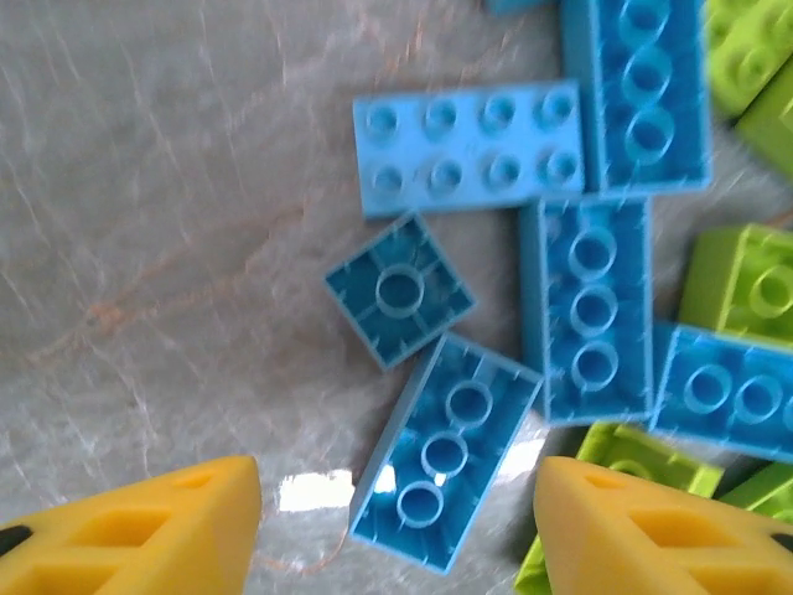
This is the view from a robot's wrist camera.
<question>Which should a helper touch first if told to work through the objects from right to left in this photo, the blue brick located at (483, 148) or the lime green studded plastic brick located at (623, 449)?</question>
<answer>The lime green studded plastic brick</answer>
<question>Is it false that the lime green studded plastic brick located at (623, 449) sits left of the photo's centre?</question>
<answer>Yes</answer>
